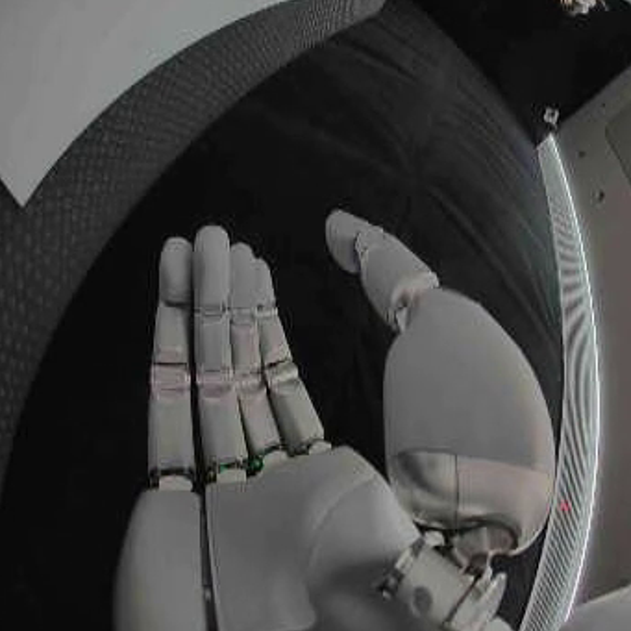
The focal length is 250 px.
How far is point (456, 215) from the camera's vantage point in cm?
97.8

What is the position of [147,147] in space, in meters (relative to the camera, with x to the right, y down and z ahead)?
(-0.154, -0.120, 0.174)

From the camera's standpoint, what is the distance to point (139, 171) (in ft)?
0.600

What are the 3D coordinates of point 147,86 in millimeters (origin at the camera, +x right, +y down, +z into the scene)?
(-134, -140, 134)

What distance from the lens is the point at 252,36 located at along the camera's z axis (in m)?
0.202

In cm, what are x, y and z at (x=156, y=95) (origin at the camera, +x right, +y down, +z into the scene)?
(-13.4, -14.3, 14.9)

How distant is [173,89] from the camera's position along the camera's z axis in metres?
0.162

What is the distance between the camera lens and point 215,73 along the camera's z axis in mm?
196

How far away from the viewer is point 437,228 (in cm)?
91.1

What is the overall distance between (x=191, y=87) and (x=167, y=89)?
3.3cm

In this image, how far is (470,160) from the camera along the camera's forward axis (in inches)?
45.64

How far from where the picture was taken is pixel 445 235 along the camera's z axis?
0.920 metres

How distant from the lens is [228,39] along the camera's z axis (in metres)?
0.177
